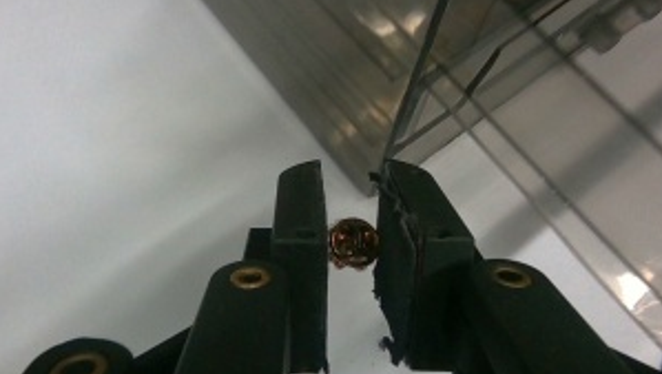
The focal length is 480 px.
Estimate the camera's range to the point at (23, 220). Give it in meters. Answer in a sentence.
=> From the viewpoint of this photo, the point at (23, 220) is 0.164 m away.
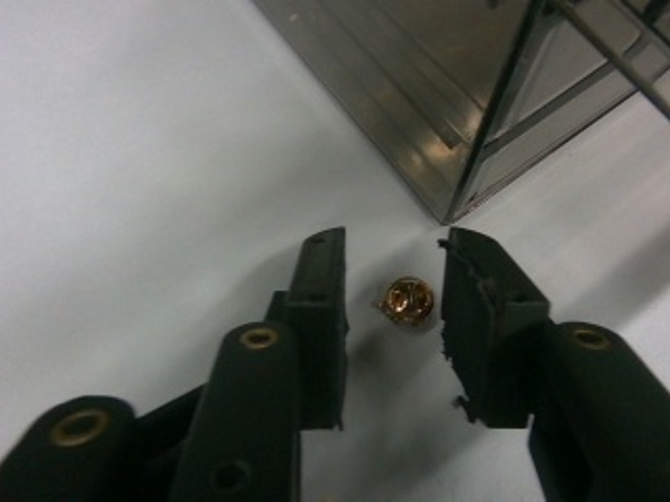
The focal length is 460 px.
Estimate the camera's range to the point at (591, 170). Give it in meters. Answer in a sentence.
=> From the viewpoint of this photo, the point at (591, 170) is 0.121 m away.
